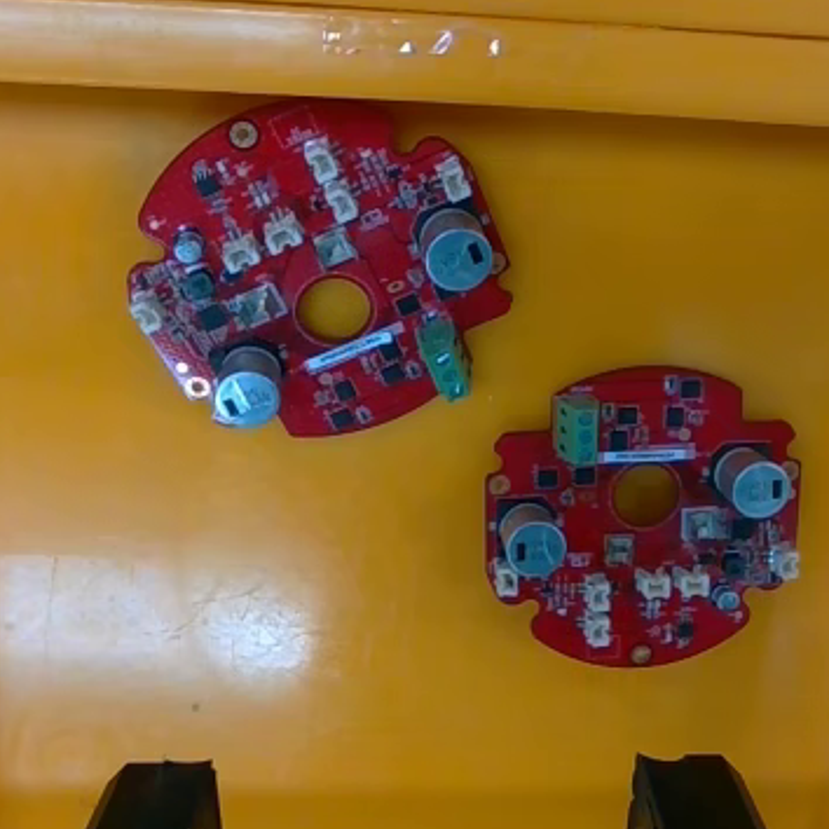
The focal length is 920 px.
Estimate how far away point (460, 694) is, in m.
0.29
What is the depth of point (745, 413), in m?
0.26
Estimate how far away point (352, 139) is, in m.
0.22
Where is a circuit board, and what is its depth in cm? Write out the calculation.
Pixel: (713, 504)
Edges: (488, 516), (797, 516)
Size in pixels = 797 - 488 = 309 px
True size ~ 8.9 cm
Depth = focal length * true size / size in pixels = 920 * 8.9 / 309 = 26.5 cm
